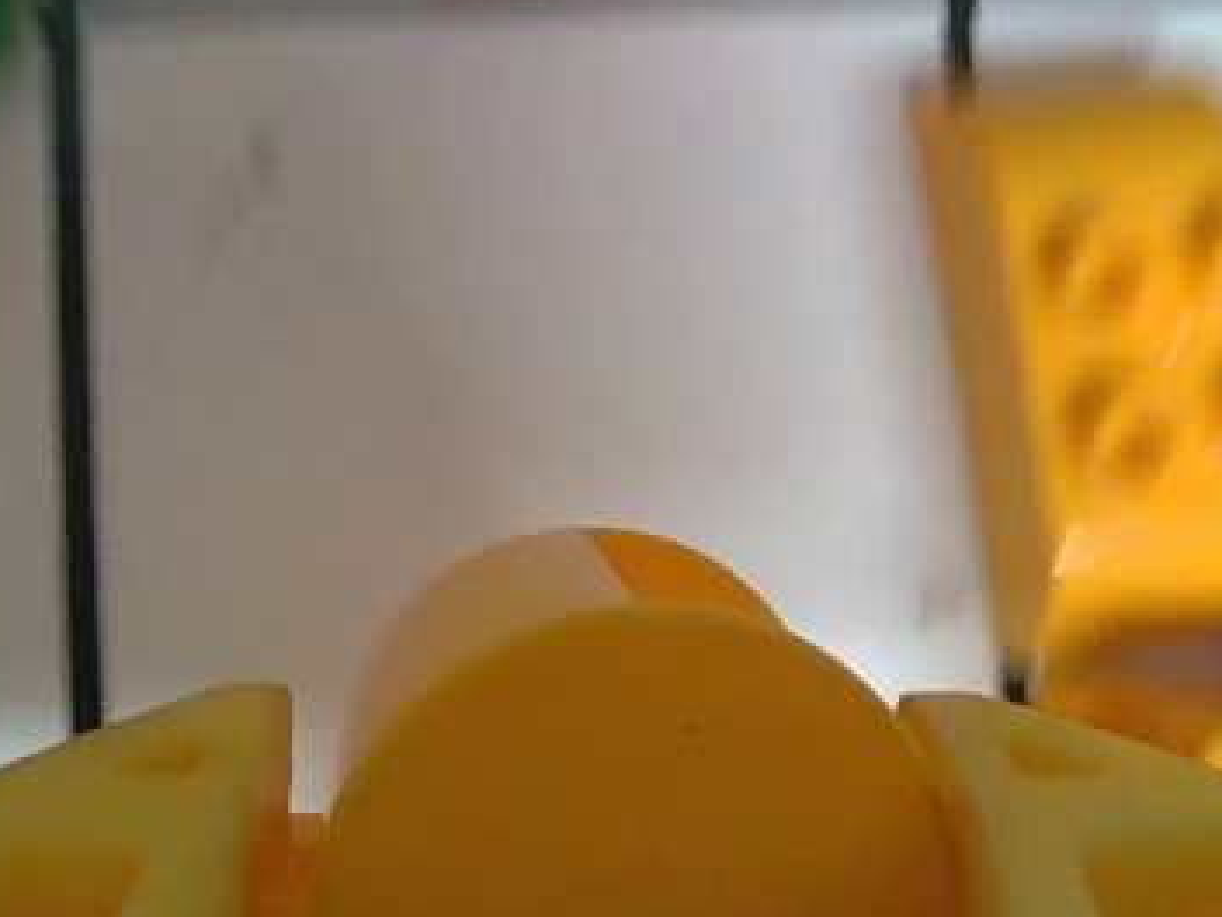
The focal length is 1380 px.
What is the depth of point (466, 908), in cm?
6.5
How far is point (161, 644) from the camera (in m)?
0.142
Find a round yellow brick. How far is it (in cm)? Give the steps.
Location: (567, 640)
Endpoints: (331, 811), (942, 811)
Span in pixels = 942 − 331 = 611 px
True span ≈ 3.2 cm
Distance = focal length × true span ÷ span in pixels = 1380 × 3.2 ÷ 611 = 7.2 cm
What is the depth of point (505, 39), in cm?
15.2
